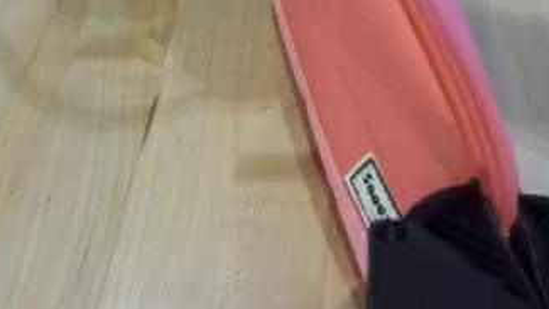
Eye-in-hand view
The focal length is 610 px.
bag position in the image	(389, 56)
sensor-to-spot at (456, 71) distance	192 millimeters
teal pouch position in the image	not in frame
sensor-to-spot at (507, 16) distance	350 millimeters
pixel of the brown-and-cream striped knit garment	not found
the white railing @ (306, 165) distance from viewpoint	not visible
